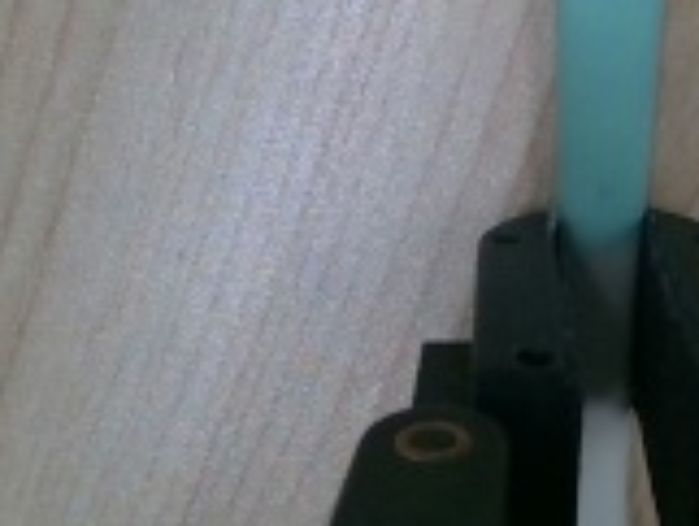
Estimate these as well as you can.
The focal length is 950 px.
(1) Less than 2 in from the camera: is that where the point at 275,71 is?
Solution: no
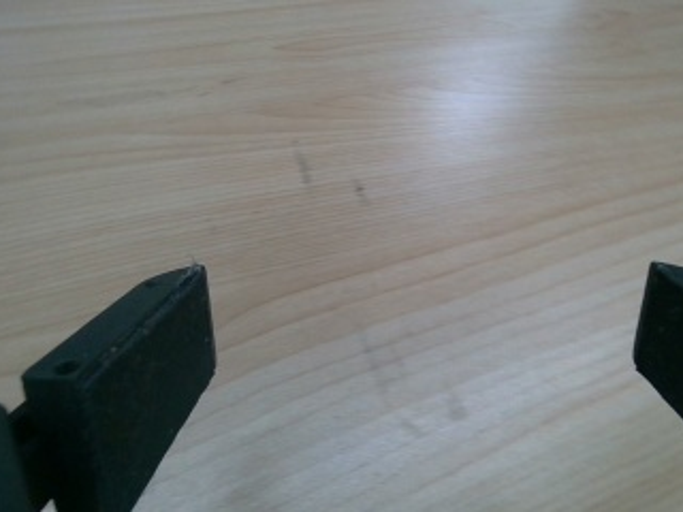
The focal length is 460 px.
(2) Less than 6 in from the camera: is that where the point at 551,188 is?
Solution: no
